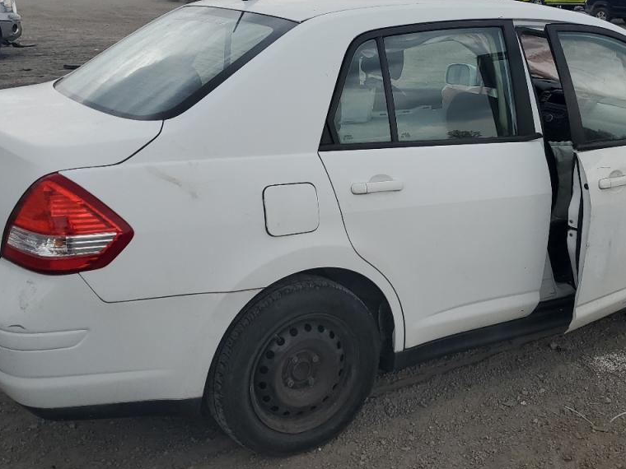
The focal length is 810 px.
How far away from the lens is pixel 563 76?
3534 mm

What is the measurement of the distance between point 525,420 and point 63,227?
6.75ft

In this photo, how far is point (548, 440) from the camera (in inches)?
129

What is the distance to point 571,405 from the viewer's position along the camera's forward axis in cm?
354

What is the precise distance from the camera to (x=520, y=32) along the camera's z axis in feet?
11.4

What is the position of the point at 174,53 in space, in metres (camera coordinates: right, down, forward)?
(-0.56, -0.74, 3.34)

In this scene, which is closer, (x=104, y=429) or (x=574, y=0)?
(x=104, y=429)

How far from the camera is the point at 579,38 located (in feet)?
11.9

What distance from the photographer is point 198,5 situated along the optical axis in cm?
387

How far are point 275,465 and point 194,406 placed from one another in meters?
0.47

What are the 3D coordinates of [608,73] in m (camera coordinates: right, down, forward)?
(1.41, -0.77, 3.75)

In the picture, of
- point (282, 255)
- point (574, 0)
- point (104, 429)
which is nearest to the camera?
point (282, 255)

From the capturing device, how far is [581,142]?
3447mm

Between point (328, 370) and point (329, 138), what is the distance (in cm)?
88

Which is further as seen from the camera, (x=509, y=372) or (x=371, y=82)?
(x=509, y=372)

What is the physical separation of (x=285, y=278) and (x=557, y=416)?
1.44 meters

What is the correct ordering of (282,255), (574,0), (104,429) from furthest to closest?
1. (574,0)
2. (104,429)
3. (282,255)

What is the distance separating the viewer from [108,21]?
2390 cm

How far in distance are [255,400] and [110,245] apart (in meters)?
0.82

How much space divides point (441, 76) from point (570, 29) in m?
0.73

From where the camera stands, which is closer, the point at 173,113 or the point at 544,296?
the point at 173,113

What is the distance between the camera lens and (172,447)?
327 cm

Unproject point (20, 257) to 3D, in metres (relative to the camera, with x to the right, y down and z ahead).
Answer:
(-0.93, 0.07, 2.65)
